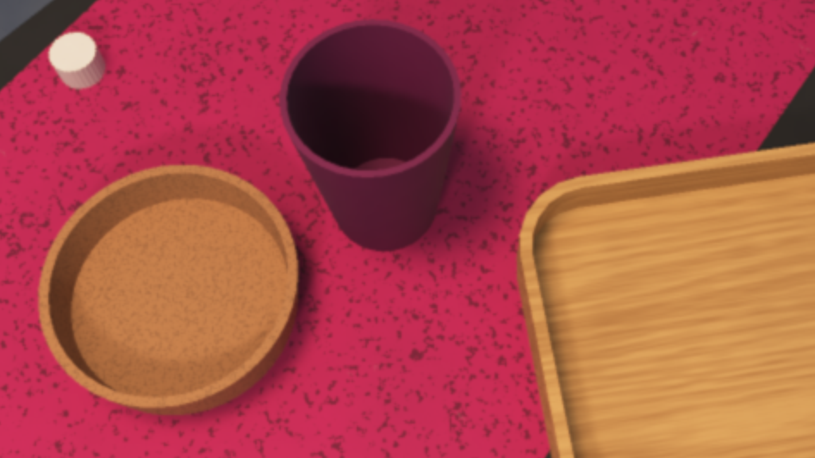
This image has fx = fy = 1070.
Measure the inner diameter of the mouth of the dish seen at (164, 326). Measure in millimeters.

112 mm

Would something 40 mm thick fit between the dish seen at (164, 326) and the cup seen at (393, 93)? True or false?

False

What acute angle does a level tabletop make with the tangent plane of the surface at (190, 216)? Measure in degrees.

0 degrees

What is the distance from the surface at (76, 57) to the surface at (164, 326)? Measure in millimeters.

160 mm

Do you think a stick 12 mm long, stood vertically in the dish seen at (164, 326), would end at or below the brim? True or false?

True

